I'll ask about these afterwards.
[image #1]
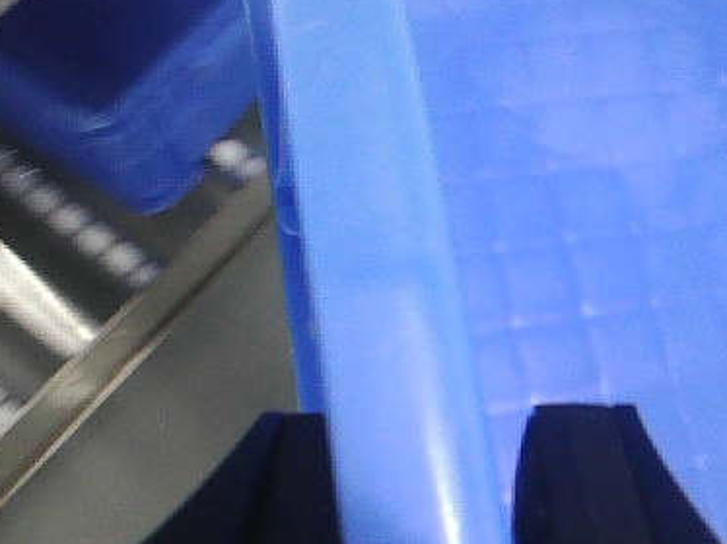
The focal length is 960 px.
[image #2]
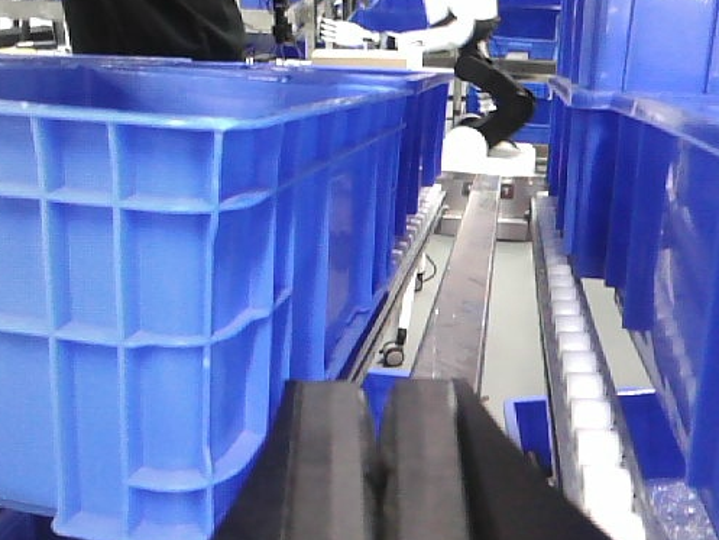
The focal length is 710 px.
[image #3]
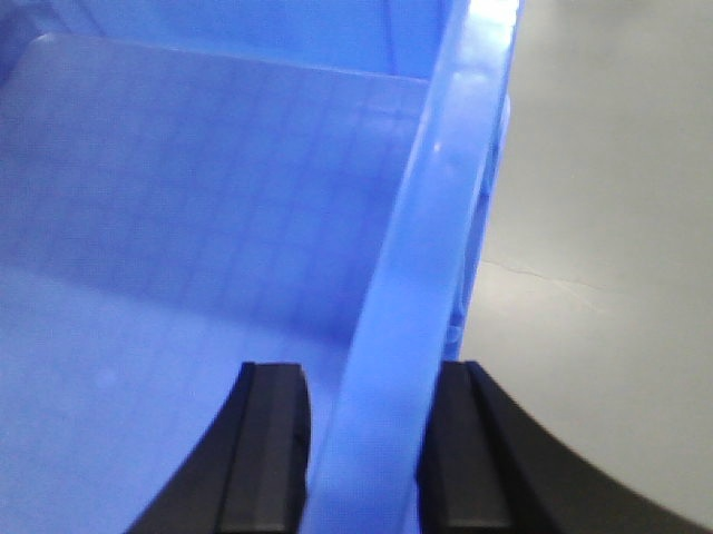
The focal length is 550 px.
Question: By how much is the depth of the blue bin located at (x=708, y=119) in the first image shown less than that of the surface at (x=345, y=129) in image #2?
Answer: 9.2 cm

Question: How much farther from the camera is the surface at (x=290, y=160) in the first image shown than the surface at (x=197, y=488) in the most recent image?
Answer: 3.5 cm

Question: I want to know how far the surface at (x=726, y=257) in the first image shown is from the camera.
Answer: 26.7 cm

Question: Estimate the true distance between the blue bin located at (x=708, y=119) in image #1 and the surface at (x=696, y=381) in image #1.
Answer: 8.0 cm

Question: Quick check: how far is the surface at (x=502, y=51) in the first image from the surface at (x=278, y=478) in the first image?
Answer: 20.2 cm

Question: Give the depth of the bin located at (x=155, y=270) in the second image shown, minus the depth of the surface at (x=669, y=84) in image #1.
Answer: -4.0 cm

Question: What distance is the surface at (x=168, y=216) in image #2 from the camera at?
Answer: 23.5 cm

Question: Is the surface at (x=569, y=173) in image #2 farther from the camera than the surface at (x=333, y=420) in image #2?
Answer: Yep

